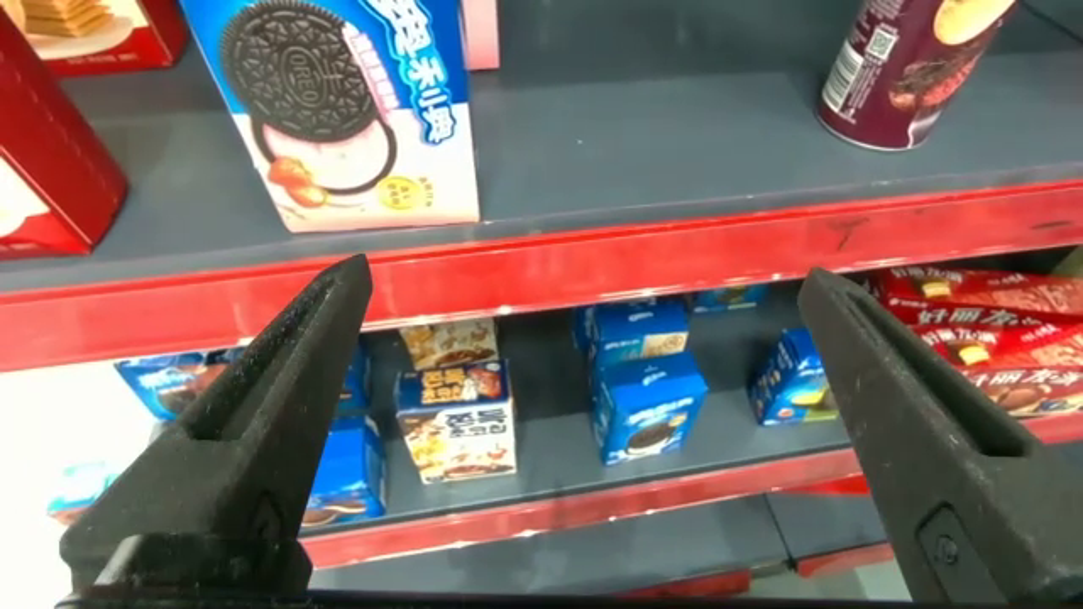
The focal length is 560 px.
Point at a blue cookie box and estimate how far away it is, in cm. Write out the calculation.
Pixel: (339, 102)
Opposite edges: (232, 117), (467, 103)
Size in the image = √((467 - 232)² + (117 - 103)²) = 235 px
True size ≈ 9.6 cm
Depth = focal length × true size / size in the image = 560 × 9.6 / 235 = 22.9 cm
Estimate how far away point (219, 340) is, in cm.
28.3
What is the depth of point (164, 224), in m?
0.274
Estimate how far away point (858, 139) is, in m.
0.323
